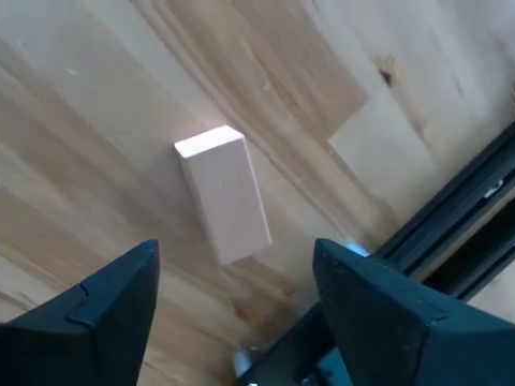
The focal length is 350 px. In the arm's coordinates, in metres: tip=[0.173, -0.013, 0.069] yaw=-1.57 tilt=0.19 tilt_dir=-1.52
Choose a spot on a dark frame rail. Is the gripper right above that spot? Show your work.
Dark frame rail: pixel (469, 204)
Spot straight below the gripper: (200, 178)
Gap right in the image ≈ 0.164 m
Gap up in the image ≈ -0.022 m
Image right, in the arm's axes = (cos(yaw), sin(yaw)) = (cos(-1.57), sin(-1.57)) = (0.001, -1.000)
Image up, in the arm's axes = (-sin(yaw), cos(yaw)) = (1.000, 0.001)
Move = gap right · image right + gap up · image up = 0.164 · (0.001, -1.000) + (-0.022) · (1.000, 0.001) = (-0.022, -0.164) m
Goal = tip + move = (0.173, -0.013) + (-0.022, -0.164) = (0.151, -0.177) m
Length of the move = √((-0.022)² + (-0.164)²) = 0.165 m
Lined up (within 0.02 m)? 0.165 ≥ 0.02, so no
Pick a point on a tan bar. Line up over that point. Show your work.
Tan bar: pixel (224, 194)
Spot straight below the gripper: (200, 178)
Gap right in the image ≈ 0.014 m
Gap up in the image ≈ -0.011 m
Image right, in the arm's axes = (cos(yaw), sin(yaw)) = (cos(-1.57), sin(-1.57)) = (0.001, -1.000)
Image up, in the arm's axes = (-sin(yaw), cos(yaw)) = (1.000, 0.001)
Move = gap right · image right + gap up · image up = 0.014 · (0.001, -1.000) + (-0.011) · (1.000, 0.001) = (-0.011, -0.014) m
Goal = tip + move = (0.173, -0.013) + (-0.011, -0.014) = (0.162, -0.027) m
Length of the move = √((-0.011)² + (-0.014)²) = 0.018 m
Lined up already (within 0.02 m)? 0.018 < 0.02, so yes
